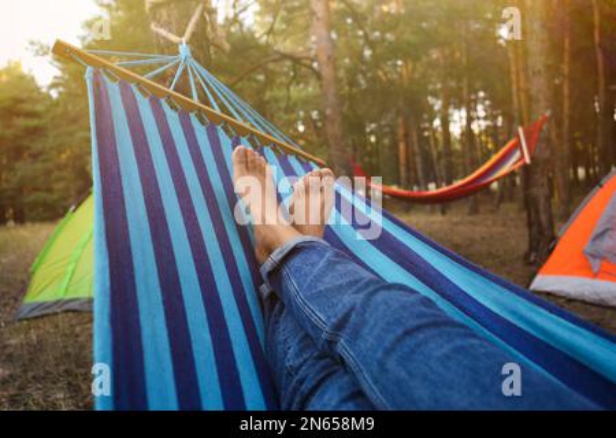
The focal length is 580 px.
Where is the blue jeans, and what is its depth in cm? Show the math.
Location: (379, 344)
Edges: (262, 297), (593, 407)
Size in pixels = √((593 - 262)² + (407 - 297)²) = 349 px
Real size ≈ 50.0 cm
Depth = focal length × real size / size in pixels = 580 × 50.0 / 349 = 83.1 cm
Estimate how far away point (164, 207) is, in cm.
117.7
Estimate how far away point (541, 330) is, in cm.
106.6
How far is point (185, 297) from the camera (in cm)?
102.2
